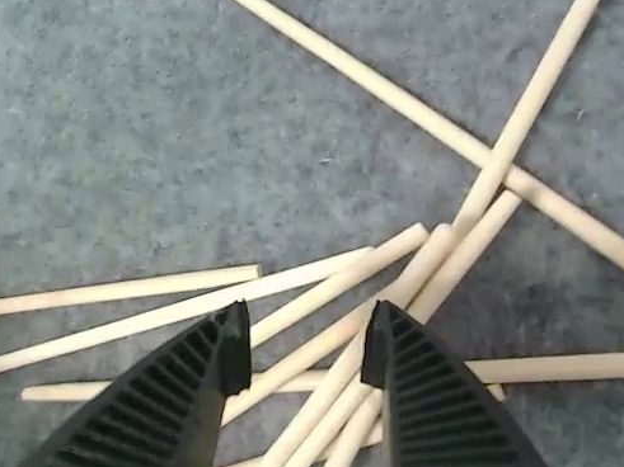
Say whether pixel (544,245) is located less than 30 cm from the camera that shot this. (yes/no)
Yes

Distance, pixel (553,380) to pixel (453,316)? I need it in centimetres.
About 3.1 cm

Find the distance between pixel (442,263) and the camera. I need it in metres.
About 0.174 m

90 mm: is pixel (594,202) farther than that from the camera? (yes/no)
Yes

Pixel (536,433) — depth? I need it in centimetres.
About 16.4 cm

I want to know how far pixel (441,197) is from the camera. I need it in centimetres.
About 18.3 cm

